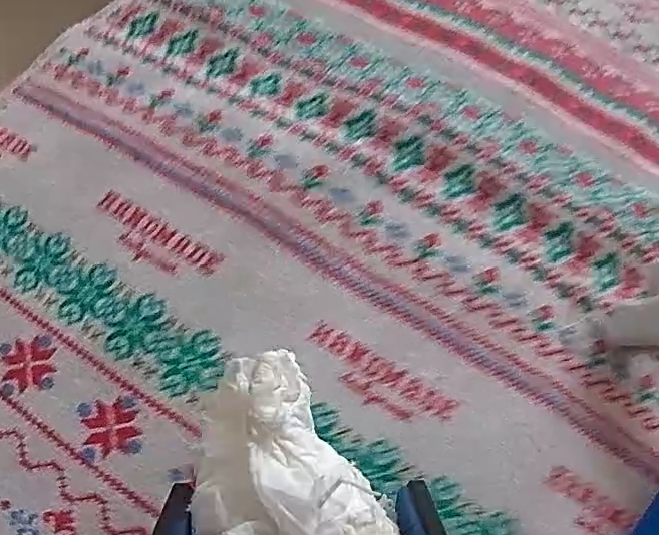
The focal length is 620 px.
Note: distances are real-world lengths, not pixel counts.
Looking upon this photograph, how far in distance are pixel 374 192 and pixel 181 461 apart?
94mm

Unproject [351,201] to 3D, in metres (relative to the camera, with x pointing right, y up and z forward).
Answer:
(0.006, 0.019, 0.179)

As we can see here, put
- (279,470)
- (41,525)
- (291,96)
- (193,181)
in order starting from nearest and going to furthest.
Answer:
(279,470)
(41,525)
(193,181)
(291,96)

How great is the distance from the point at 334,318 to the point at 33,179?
9.9cm

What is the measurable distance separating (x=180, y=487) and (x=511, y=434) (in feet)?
0.279

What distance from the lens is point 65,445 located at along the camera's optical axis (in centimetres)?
13.4

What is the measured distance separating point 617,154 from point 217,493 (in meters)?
0.185

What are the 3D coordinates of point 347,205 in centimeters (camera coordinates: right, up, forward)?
(0.5, 1.8, 17.8)

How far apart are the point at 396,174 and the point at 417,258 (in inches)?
1.19

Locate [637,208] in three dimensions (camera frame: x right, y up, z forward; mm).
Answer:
(106, 23, 195)

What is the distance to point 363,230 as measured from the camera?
0.174 meters

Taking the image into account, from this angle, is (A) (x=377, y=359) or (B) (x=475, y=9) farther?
(B) (x=475, y=9)

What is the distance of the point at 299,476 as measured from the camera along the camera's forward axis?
3.83 inches

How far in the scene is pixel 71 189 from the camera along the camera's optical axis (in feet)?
0.557

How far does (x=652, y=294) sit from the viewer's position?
161mm

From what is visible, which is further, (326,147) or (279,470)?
(326,147)

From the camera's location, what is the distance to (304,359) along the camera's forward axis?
0.501 feet

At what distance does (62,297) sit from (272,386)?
0.252ft

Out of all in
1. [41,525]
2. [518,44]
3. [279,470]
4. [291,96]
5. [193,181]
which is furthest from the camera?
[518,44]

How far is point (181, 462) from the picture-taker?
136 mm

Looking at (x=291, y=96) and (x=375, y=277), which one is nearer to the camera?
(x=375, y=277)

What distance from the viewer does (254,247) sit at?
0.548ft

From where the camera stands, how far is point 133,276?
0.520 ft
